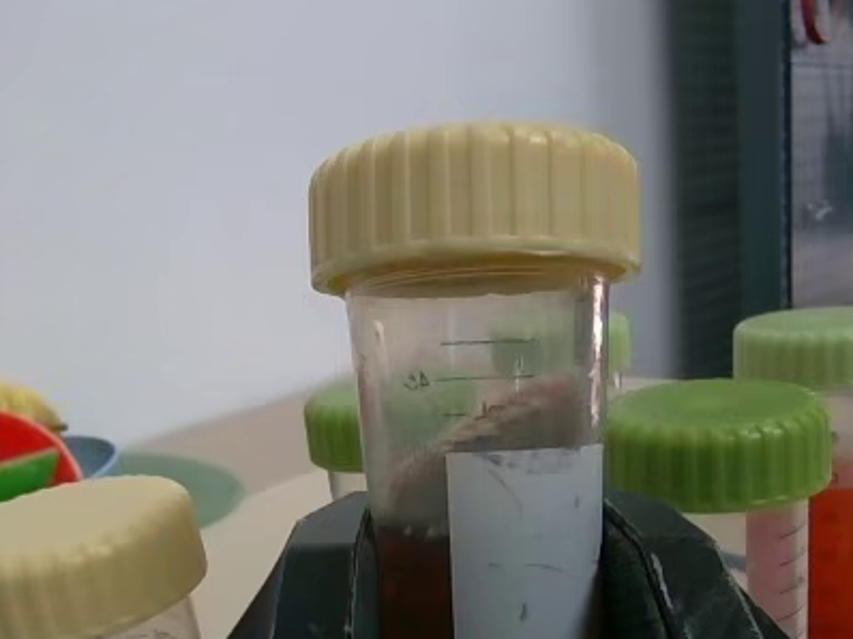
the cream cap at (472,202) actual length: 3cm
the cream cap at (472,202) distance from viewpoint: 7cm
